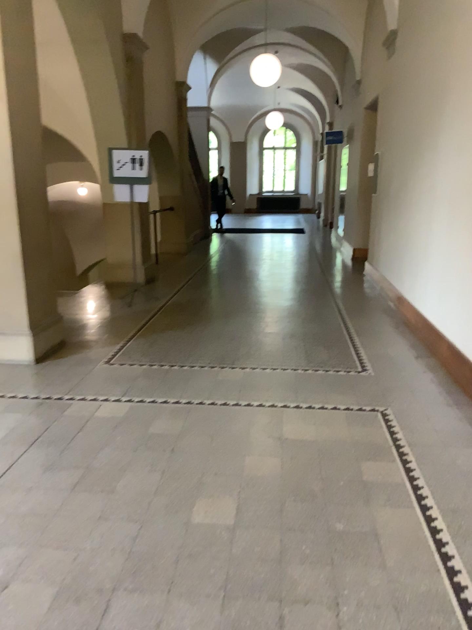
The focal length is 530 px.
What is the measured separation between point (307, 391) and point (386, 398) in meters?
0.55

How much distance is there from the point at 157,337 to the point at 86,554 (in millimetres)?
2989

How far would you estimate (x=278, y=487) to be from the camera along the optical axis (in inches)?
101

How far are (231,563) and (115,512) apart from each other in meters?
0.62

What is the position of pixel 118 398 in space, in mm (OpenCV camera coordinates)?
(-811, 628, 3641)

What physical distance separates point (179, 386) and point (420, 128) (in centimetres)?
321

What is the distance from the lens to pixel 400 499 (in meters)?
2.46

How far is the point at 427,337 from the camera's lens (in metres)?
4.45

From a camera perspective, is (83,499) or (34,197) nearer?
(83,499)

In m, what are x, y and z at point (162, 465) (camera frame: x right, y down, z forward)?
(-0.38, 0.83, 2.76)

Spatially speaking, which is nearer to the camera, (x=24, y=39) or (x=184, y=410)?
(x=184, y=410)

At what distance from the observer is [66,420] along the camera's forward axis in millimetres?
3285

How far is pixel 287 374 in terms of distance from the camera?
412cm

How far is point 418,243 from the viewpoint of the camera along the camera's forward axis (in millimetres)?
4812

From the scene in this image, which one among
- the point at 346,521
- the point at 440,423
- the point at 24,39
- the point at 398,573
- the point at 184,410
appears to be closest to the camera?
the point at 398,573

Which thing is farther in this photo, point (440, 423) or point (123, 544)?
point (440, 423)

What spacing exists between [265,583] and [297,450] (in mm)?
1038

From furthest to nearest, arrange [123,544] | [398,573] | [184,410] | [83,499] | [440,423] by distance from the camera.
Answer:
[184,410]
[440,423]
[83,499]
[123,544]
[398,573]

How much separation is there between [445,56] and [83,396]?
3817mm

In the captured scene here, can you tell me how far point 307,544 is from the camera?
216 cm

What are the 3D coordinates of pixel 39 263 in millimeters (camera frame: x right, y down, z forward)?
(-1674, -382, 4492)

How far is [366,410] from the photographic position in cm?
346

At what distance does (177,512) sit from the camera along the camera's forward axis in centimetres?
237
